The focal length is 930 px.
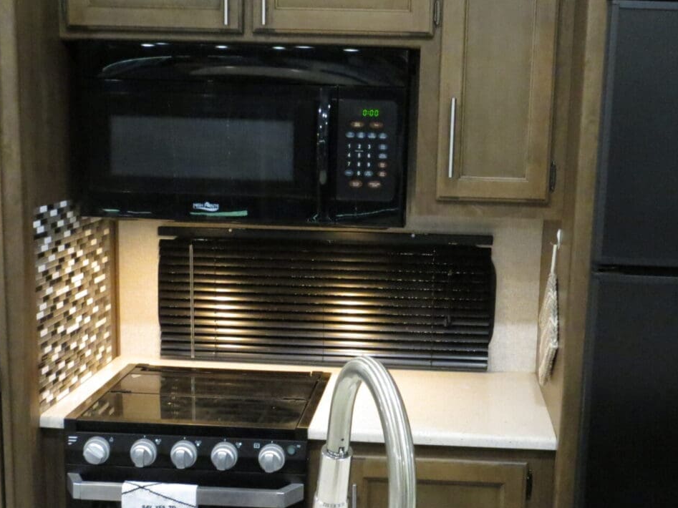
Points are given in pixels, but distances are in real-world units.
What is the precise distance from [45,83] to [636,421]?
167 centimetres

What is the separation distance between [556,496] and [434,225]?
3.01 ft

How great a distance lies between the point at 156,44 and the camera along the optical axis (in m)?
2.44

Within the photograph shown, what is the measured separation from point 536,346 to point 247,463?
1.03 metres

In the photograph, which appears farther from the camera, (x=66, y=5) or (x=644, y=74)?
(x=66, y=5)

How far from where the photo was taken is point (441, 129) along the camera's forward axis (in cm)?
239

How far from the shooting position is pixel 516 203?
7.88 ft

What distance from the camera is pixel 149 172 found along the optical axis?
249cm

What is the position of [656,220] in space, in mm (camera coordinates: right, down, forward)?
(715, -77, 2076)

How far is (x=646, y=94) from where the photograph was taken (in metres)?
2.05

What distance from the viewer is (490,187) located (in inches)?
94.0

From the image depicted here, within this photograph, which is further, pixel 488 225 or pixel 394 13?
pixel 488 225

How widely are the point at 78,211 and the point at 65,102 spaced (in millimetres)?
294

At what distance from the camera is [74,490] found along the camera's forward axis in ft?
7.50

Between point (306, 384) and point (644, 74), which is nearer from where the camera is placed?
point (644, 74)

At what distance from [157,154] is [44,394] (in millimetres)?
686

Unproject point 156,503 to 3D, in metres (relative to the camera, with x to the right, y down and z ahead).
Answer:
(-0.45, 0.61, 2.28)

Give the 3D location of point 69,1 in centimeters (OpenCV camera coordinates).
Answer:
(-68, -64, 243)

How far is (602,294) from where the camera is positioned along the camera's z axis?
6.91 feet

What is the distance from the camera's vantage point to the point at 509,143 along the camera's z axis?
2.38 metres

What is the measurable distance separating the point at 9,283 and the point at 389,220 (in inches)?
37.5
